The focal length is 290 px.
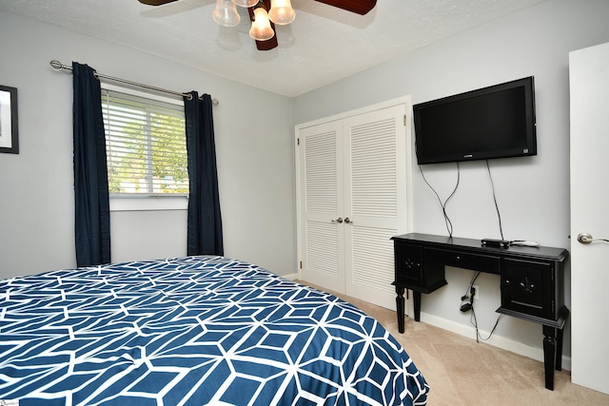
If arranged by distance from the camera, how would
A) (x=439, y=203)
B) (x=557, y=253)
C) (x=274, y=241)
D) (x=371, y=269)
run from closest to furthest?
1. (x=557, y=253)
2. (x=439, y=203)
3. (x=371, y=269)
4. (x=274, y=241)

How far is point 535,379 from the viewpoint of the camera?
6.31 feet

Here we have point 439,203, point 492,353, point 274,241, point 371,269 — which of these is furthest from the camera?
point 274,241

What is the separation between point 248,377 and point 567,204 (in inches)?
93.8

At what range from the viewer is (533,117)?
2.07 m

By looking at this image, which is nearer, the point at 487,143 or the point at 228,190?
the point at 487,143

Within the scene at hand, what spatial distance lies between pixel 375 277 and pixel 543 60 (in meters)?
2.33

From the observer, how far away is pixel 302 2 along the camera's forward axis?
2.08 meters

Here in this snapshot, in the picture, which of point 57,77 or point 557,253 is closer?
point 557,253

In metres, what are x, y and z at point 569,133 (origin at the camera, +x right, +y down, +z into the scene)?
(1.80, -0.47, 2.00)

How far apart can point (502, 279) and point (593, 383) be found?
2.46 feet

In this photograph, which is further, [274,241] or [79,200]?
[274,241]

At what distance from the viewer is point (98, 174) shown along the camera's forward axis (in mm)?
2459

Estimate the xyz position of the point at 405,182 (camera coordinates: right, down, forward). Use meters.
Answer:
(1.00, -0.21, 2.91)

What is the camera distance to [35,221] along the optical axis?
227 cm

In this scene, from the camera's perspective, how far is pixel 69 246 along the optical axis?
2414mm

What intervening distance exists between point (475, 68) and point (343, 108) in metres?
1.42

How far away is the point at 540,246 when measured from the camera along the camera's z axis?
6.94ft

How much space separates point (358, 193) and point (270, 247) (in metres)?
1.38

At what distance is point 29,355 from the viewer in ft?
2.89

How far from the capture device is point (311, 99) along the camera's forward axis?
388cm

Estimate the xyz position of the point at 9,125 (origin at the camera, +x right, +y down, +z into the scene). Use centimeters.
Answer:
(-216, -56, 215)

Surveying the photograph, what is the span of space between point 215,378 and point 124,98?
9.11 ft
